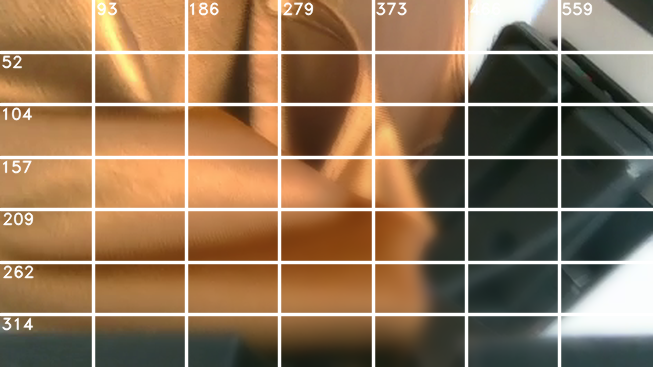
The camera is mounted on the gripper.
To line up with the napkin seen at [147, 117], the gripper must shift left.
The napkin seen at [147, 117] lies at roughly ninety-six millimetres from the camera.
